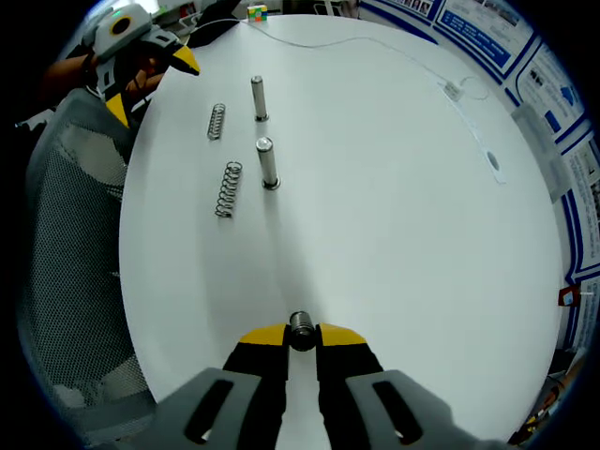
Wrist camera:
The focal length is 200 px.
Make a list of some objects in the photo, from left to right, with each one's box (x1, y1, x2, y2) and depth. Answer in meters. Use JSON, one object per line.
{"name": "metal spring", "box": [207, 103, 226, 140], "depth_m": 0.185}
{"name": "metal spring", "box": [215, 161, 243, 218], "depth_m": 0.176}

